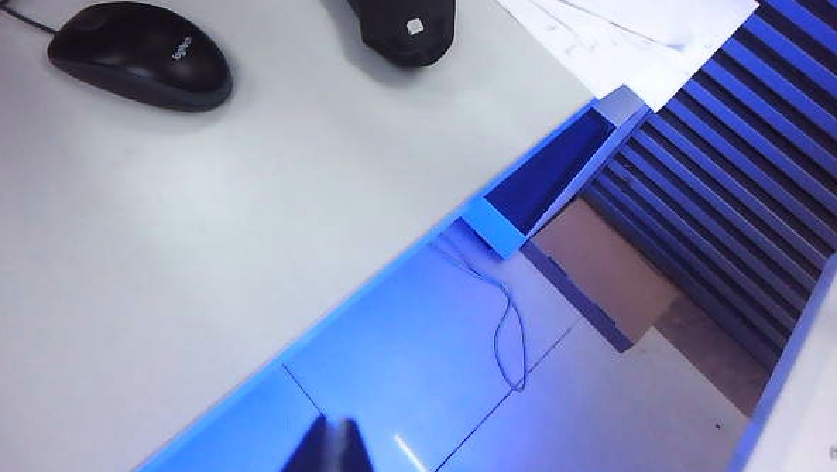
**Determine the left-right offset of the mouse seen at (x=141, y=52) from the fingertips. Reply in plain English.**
For the mouse seen at (x=141, y=52): 5.8 inches left.

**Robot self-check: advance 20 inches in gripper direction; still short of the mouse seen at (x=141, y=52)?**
No.

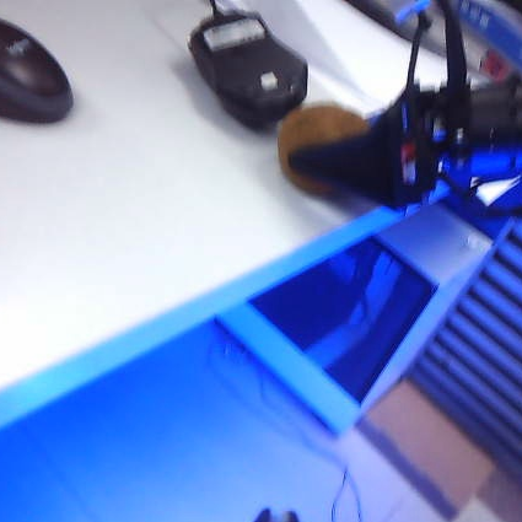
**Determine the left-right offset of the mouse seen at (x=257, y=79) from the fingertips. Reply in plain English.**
For the mouse seen at (x=257, y=79): 1.8 inches left.

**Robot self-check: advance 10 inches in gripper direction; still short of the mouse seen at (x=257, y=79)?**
Yes.

